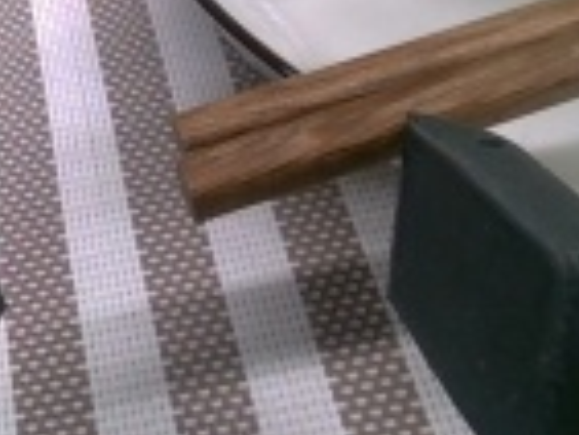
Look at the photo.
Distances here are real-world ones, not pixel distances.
### Calculate the distance from the point at <572, 145> to the point at <359, 2>.
about 4.3 cm

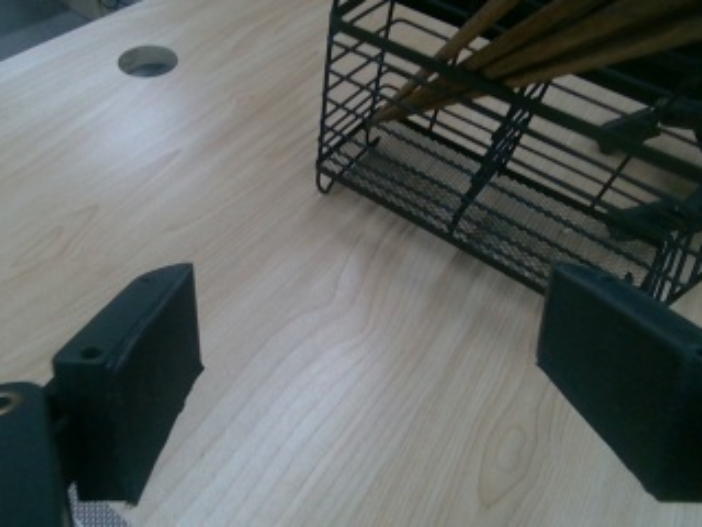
### Calculate the distance from the point at <450, 444> to the point at <191, 468>.
about 12.7 cm

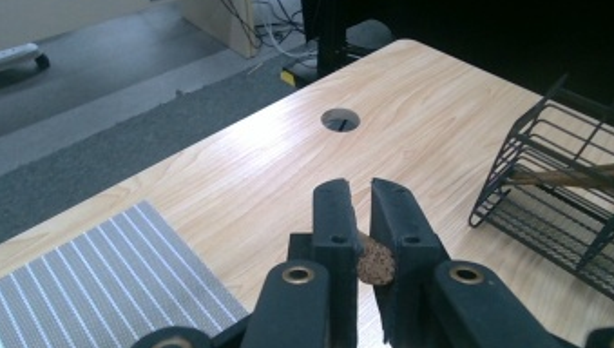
### Calculate the distance from the point at <457, 180> to the point at <225, 319>.
about 28.6 cm

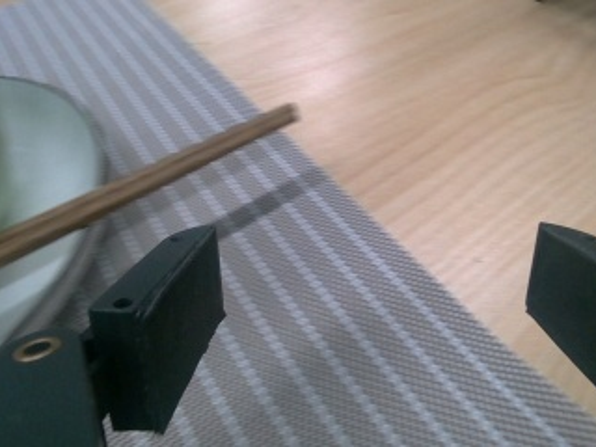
### Calculate the distance from the point at <254, 392> to the point at <436, 280>.
about 8.1 cm

